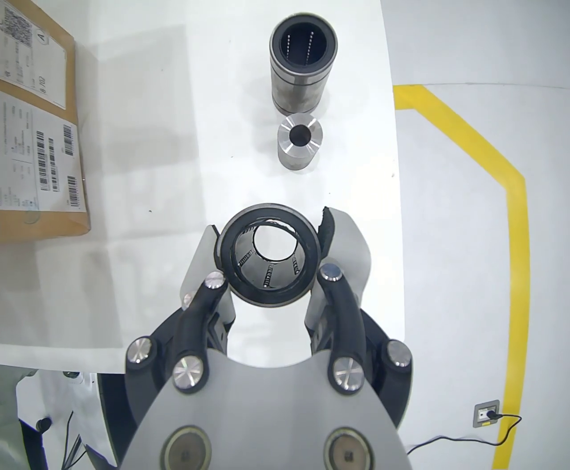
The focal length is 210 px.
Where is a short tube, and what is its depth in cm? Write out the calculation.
Pixel: (297, 145)
Opposite edges: (277, 141), (321, 141)
Size in pixels = 321 - 277 = 44 px
Actual size: about 3.6 cm
Distance from the camera = focal length * actual size / size in pixels = 210 * 3.6 / 44 = 17.2 cm
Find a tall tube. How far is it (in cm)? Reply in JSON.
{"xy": [303, 67], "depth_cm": 15.2}
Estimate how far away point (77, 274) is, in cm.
23.9
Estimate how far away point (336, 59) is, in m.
0.21
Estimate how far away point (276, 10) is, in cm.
21.5
